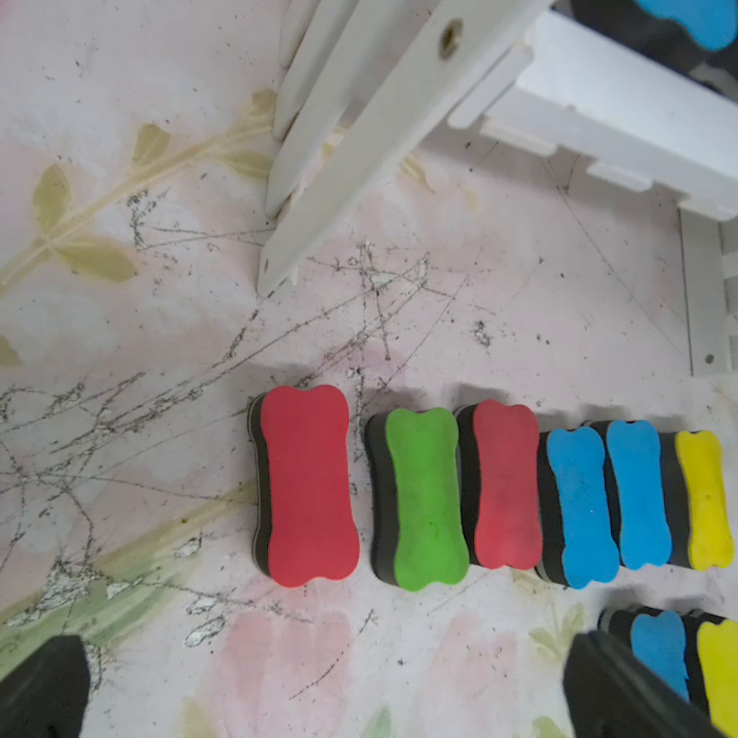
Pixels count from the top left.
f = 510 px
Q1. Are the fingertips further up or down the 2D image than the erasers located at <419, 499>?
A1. down

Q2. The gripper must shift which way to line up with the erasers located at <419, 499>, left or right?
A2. right

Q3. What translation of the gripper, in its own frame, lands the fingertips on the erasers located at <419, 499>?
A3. 1.5 inches right, 2.1 inches down, 4.3 inches forward

